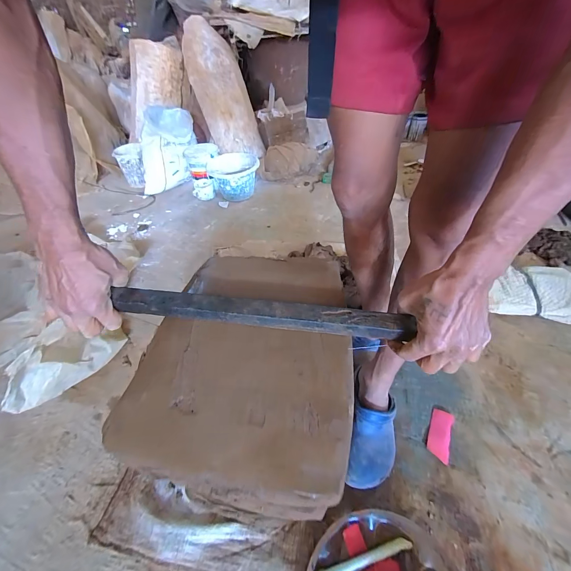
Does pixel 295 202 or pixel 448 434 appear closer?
pixel 448 434

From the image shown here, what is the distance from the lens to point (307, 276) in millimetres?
452

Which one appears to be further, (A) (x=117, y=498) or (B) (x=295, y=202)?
(B) (x=295, y=202)

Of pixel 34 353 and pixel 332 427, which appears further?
pixel 34 353

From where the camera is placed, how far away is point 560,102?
0.22 metres

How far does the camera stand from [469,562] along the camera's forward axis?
0.48 meters

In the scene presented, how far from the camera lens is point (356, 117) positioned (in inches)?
15.77

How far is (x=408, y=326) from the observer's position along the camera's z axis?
0.35 meters

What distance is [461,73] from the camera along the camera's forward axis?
0.32 m

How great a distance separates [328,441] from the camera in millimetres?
283

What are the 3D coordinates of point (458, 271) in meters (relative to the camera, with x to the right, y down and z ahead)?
(0.186, -0.015, 0.295)

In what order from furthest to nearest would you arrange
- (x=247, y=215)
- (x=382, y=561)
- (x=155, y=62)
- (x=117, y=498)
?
(x=155, y=62), (x=247, y=215), (x=117, y=498), (x=382, y=561)

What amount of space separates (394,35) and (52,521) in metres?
1.02

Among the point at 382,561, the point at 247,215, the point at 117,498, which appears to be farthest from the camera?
the point at 247,215

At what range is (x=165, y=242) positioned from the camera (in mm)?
1165

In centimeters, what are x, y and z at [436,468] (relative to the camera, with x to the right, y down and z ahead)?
(31.8, 38.7, 57.7)

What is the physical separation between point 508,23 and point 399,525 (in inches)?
28.47

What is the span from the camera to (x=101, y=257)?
1.167ft

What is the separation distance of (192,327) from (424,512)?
575 millimetres

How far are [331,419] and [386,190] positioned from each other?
0.37m

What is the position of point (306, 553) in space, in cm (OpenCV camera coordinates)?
(3.8, 48.4, 49.4)

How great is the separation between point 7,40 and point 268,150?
4.364 feet

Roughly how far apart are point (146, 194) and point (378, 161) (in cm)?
137.7
